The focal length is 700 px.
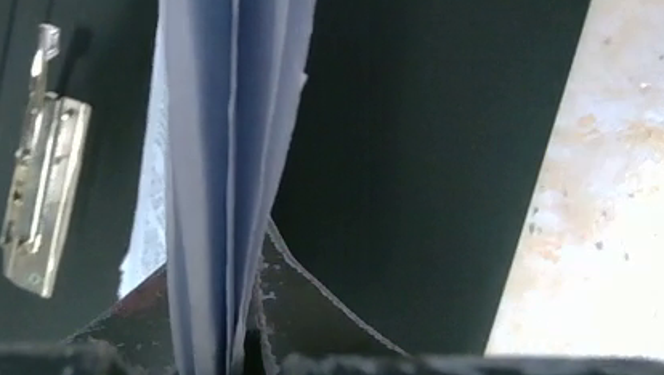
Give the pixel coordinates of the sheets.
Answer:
(238, 15)

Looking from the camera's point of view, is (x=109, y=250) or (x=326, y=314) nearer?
(x=326, y=314)

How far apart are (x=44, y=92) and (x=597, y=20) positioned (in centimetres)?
24.9

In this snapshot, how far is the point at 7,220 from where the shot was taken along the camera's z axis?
1.120 feet

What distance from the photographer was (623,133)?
273 mm

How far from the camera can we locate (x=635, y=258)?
0.915ft

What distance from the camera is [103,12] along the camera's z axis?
1.031 feet

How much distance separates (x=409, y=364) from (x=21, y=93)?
0.339 meters

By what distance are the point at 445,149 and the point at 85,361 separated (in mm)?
262

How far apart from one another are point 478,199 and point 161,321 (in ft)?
0.722

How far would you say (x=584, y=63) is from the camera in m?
0.272

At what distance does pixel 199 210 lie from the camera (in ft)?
0.282

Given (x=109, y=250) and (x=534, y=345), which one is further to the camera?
(x=109, y=250)

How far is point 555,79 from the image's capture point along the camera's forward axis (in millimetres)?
275

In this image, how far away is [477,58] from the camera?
28.0 centimetres

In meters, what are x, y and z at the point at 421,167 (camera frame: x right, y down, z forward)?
(0.036, -0.009, 0.292)

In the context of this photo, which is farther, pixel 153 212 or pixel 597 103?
pixel 153 212

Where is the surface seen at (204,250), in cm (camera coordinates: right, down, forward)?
(-1.6, 0.8, 8.6)
